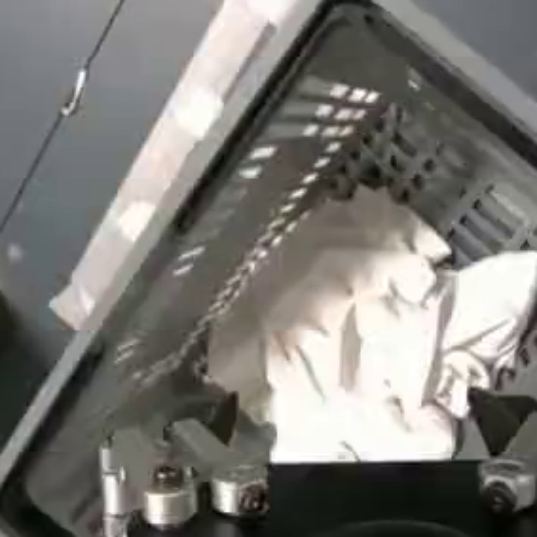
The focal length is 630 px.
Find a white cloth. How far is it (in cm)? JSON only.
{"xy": [361, 334], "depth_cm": 51.4}
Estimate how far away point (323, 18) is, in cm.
28.5
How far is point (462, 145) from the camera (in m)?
0.519
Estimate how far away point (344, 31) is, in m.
0.317
